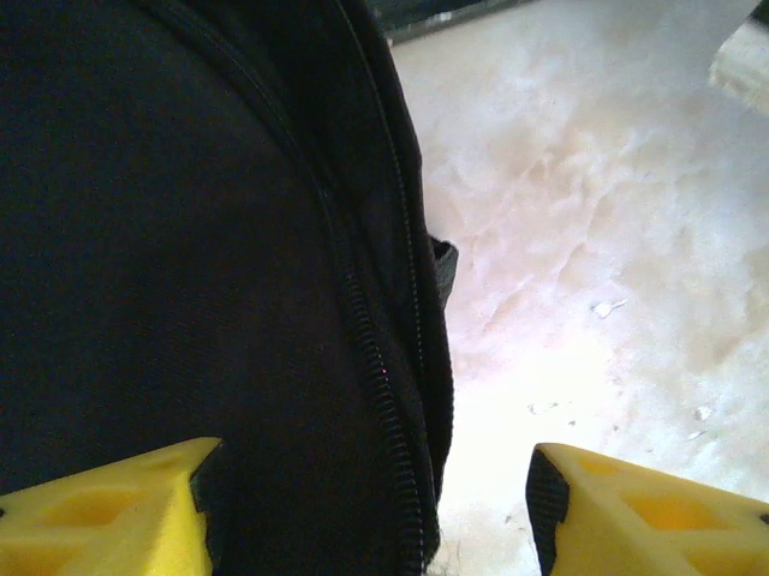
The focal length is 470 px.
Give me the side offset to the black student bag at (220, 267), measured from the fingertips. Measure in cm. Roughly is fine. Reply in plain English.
The lateral offset of the black student bag at (220, 267) from the gripper fingertips is 5 cm to the left.
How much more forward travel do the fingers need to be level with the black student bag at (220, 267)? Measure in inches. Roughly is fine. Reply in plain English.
Ignoring sideways offset, the black student bag at (220, 267) is ahead of the fingertips along the gripper's axis by 3 in.
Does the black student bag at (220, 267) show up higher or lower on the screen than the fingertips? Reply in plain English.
The black student bag at (220, 267) is higher in the image.
